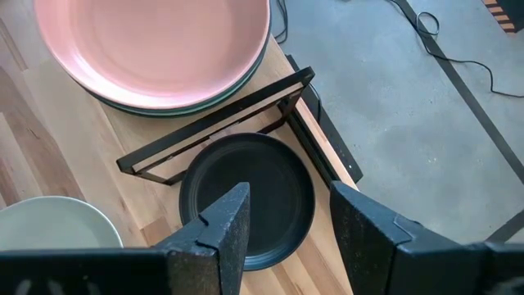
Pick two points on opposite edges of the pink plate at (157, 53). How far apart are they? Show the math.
True span ≈ 17.1 cm
Opposite edges: (53, 54), (259, 54)
Span in the image = 259 - 53 = 206 px
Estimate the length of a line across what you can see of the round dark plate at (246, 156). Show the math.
True span ≈ 19.6 cm
Opposite edges: (197, 156), (304, 237)
Span in the image = √((304 - 197)² + (237 - 156)²) = 134 px
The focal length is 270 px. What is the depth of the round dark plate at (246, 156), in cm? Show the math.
Distance = focal length × true span / span in the image = 270 × 19.6 / 134 = 39.5 cm
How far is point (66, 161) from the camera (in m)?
0.38
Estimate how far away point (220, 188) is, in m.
0.40
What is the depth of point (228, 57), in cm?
27.1
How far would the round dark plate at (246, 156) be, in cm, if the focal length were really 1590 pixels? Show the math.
Distance = focal length × true span / span in the image = 1590 × 19.6 / 134 = 232.6 cm
